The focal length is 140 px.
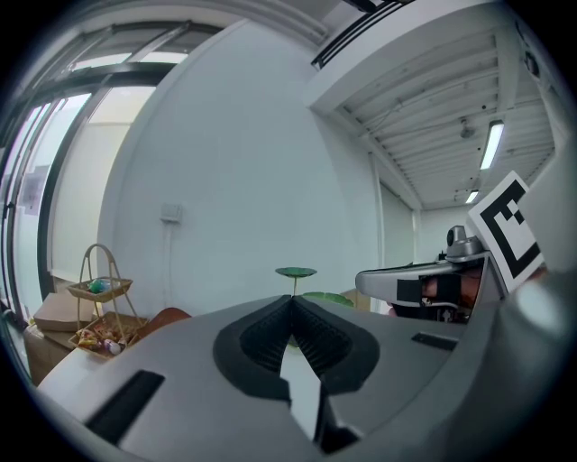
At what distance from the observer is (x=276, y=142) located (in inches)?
32.40

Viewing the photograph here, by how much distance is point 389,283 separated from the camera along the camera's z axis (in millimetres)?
102

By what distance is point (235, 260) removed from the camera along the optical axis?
645mm

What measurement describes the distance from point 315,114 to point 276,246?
51.73 inches

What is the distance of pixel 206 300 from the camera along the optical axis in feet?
1.79

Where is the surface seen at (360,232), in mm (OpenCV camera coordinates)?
(704, 37, 1294)

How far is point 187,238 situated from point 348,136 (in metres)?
1.85

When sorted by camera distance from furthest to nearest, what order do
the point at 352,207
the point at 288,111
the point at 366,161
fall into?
the point at 366,161, the point at 352,207, the point at 288,111

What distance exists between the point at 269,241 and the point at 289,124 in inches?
35.34

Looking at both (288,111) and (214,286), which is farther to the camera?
(288,111)

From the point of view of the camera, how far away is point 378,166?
6.306ft

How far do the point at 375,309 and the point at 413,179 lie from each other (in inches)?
123.95

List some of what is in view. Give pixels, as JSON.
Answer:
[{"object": "dish", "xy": [325, 297]}]

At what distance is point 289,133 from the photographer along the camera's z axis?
2.927ft

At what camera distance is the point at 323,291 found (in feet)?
3.10

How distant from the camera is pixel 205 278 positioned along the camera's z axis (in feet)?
1.83

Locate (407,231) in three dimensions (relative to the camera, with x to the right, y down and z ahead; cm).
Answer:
(321.3, 7.5, 309.8)

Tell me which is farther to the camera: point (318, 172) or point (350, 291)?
point (350, 291)
